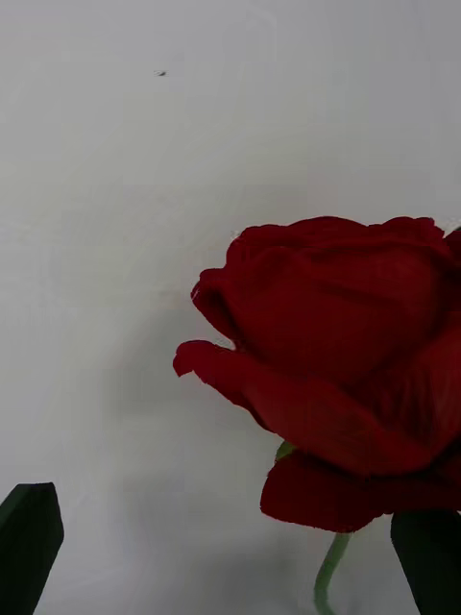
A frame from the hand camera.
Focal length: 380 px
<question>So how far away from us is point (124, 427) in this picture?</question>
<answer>14.1 centimetres.</answer>
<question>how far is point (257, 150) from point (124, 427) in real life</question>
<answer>11.4 centimetres.</answer>
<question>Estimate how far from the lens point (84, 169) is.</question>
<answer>13.9 centimetres.</answer>
